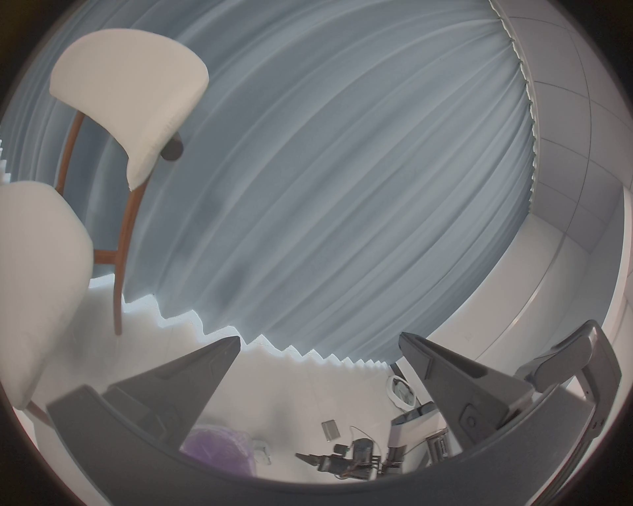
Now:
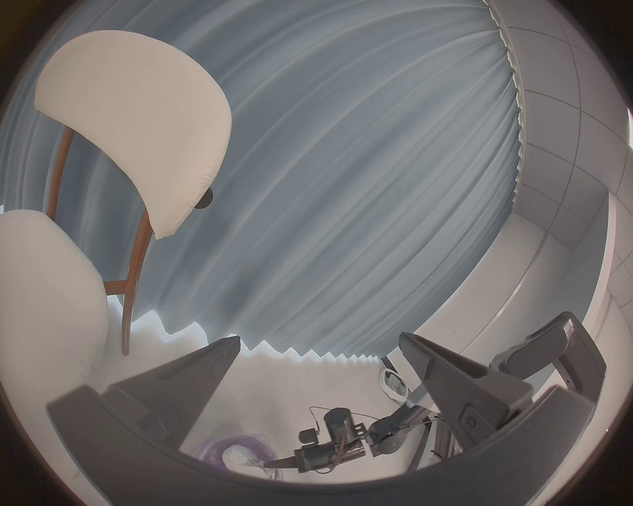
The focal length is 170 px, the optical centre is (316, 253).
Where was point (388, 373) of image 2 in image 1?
[396, 380]
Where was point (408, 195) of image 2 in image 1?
[415, 182]
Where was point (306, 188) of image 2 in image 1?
[303, 171]
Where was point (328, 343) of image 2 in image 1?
[332, 344]
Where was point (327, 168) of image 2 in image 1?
[325, 151]
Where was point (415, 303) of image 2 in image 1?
[427, 306]
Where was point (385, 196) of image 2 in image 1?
[390, 183]
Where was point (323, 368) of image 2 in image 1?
[327, 371]
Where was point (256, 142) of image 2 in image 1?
[251, 125]
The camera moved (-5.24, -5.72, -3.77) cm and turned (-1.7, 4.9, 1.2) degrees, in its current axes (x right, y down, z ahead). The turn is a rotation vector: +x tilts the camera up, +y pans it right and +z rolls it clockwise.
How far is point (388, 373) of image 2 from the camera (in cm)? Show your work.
Match in image 1: (396, 380)
Lens distortion: too large to triangulate
Depth by eye ≈ 160.7 cm
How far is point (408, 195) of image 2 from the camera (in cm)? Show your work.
Match in image 1: (415, 182)
Lens distortion: too large to triangulate
Depth by eye ≈ 61.2 cm
